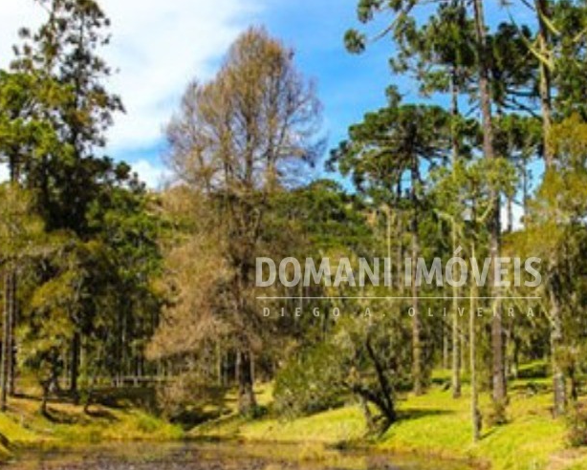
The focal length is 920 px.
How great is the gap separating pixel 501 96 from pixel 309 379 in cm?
1839

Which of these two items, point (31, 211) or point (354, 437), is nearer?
point (354, 437)

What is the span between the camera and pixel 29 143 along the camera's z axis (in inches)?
2434

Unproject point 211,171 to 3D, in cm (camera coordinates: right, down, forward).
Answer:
(-483, -379, 5660)

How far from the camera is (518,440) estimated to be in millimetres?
33620

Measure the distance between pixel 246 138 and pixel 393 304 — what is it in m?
17.0

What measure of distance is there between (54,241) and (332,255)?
628 inches

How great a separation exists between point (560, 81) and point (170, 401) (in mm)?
34197

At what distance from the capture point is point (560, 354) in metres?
34.3

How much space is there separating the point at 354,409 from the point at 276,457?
1112cm

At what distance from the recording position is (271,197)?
56.7 meters

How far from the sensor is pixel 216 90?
5723 centimetres

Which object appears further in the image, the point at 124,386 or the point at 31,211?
the point at 124,386

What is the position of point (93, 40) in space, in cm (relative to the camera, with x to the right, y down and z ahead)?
(-1430, -1400, 6940)

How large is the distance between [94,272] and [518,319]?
29.5 metres

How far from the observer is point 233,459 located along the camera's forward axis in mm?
42068

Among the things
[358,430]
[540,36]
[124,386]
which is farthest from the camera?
[124,386]

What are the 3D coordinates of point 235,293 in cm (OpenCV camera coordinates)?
(-338, 354, 5546)

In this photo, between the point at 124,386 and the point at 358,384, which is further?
the point at 124,386

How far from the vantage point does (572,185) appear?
113 feet

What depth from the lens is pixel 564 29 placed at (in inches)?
1616

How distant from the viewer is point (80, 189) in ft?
223

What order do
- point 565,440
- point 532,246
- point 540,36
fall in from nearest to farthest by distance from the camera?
point 565,440 < point 532,246 < point 540,36
